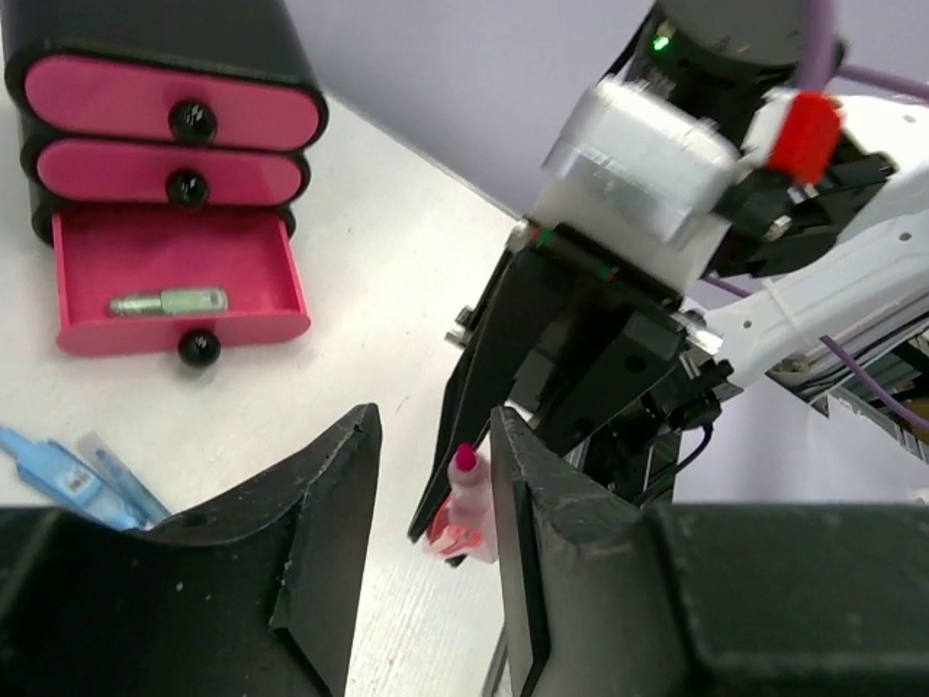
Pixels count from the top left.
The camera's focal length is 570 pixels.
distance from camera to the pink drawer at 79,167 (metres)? 0.382
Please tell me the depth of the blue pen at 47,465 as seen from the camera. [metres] 0.354
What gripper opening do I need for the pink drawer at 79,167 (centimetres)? 3.9
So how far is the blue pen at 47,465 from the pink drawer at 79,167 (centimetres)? 19.8
